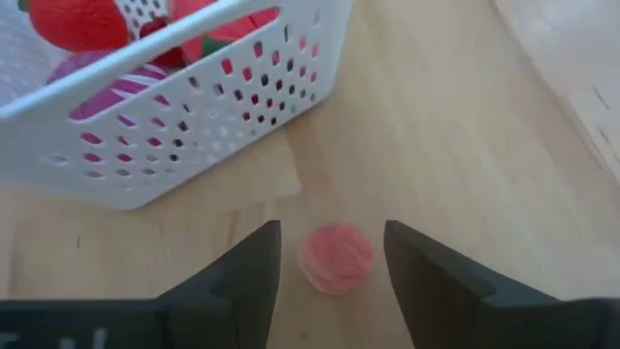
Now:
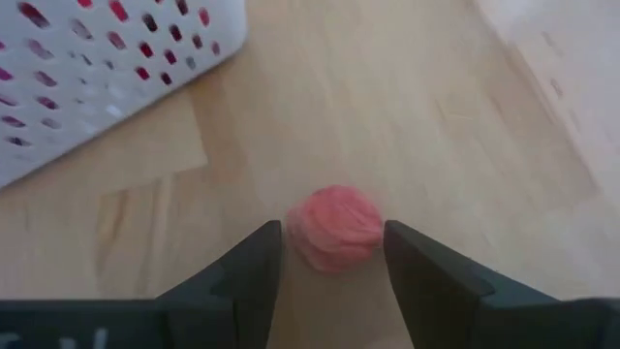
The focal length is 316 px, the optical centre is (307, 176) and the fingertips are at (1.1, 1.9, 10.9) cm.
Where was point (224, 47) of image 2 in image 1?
[316, 95]
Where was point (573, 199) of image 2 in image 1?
out of view
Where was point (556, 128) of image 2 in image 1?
[604, 173]
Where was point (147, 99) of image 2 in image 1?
[254, 137]
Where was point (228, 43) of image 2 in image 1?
[319, 91]
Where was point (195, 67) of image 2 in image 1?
[295, 112]
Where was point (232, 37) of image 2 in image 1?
[324, 86]
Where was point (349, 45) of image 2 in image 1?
[418, 93]
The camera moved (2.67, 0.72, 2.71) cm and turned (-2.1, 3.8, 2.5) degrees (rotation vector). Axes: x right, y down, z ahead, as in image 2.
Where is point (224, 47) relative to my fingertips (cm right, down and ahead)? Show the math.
In image 1: (316, 95)
Lens distortion: small
Corrected for the turn = (316, 95) rotated by (2.1, -3.8, -2.5) degrees = (291, 83)
Disparity in x = 291 - 224 = 67 px
Pixels from centre = 291 - 307 = -16 px
Depth = (focal length × move right - pixels from centre × move ahead) / disparity = (316 × 2.67 - (-16) × 2.71) / 67 = (843.72 - (-43.36)) / 67 = 887.08 / 67 = 13.2 cm
Right of the camera = (x - centre x) × depth / focal length = (224 - 307) × 13.2 / 316 = -3.5 cm
Down from the camera = (y - centre y) × depth / focal length = (47 - 176) × 13.2 / 316 = -5.4 cm
Offset = (right, down, depth) - fingertips = (-3.5, -5.4, 13.2) - (1.1, 1.9, 10.9) = (-4.6, -7.3, 2.3) cm
If I closed now, would that point be between the fingertips? no
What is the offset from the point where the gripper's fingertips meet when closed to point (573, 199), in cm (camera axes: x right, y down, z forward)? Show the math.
In image 1: out of view, so can't triangulate
Depth ≈ 12.0 cm
Right of the camera ≈ 10.3 cm
Down from the camera ≈ 0.9 cm
Offset = (right, down, depth) - fingertips = (10.3, 0.9, 12.0) - (1.1, 1.9, 10.9) = (9.2, -1.0, 1.1) cm
If I closed now, would that point be between the fingertips? no
